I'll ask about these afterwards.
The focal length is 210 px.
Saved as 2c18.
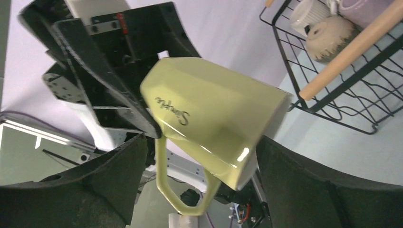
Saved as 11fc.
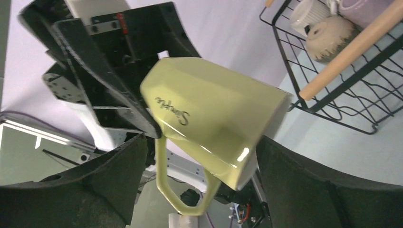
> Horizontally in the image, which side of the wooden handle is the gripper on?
Left
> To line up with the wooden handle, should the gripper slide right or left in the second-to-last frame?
Right
